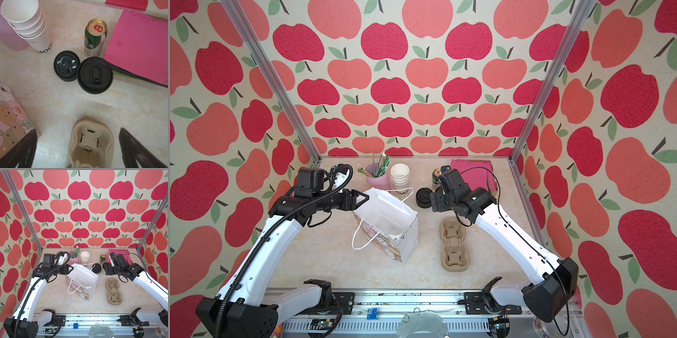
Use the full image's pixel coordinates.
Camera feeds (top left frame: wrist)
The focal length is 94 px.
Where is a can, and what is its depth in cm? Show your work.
Pixel: (94, 39)
Opposite edges: (84, 37), (105, 38)
Apparent size = sqrt((105 - 84)^2 + (38 - 37)^2) = 21 px
Actual size: about 6.1 cm
Depth = focal length * actual size / apparent size = 94 * 6.1 / 21 = 27.3 cm
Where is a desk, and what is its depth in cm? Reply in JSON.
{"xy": [58, 102], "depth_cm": 32.8}
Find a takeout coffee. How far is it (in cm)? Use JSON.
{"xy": [95, 75], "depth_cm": 21.8}
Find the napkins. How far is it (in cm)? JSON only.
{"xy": [145, 43], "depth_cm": 31.0}
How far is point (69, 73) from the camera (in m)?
0.296
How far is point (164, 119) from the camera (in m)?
0.308
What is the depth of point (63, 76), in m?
0.302
